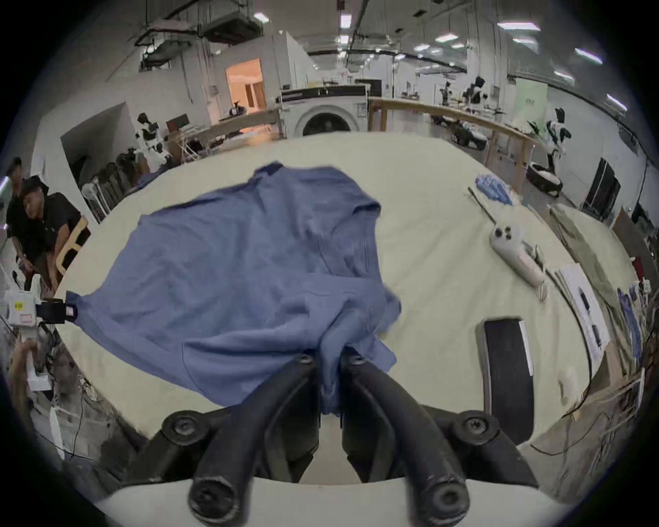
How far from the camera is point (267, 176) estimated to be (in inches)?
15.89

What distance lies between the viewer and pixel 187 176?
2.216ft

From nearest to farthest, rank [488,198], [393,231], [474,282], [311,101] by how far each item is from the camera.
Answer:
[474,282] → [393,231] → [488,198] → [311,101]

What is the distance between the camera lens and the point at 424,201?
1.169 ft

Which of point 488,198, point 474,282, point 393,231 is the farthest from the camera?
point 488,198

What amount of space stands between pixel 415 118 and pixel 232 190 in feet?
22.62

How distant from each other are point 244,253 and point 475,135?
4.32 metres

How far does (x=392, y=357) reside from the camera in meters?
0.16

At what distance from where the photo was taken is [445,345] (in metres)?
0.17

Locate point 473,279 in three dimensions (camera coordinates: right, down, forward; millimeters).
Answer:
(202, 23, 224)

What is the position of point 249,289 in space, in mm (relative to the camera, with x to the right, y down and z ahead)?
(-102, 33, 236)

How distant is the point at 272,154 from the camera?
2.170ft

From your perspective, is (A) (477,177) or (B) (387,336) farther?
(A) (477,177)

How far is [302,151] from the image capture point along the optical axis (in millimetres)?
641

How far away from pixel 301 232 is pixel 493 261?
1.026ft

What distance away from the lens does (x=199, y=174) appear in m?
0.66

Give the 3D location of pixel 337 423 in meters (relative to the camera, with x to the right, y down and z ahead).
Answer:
(0.007, 0.146, 0.139)

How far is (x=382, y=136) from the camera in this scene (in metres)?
0.77

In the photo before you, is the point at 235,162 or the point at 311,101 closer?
the point at 235,162

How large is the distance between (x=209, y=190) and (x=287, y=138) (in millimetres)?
1015

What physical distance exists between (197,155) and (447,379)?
530.7cm

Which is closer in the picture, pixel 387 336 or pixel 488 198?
pixel 387 336

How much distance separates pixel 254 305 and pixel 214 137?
70.00 inches
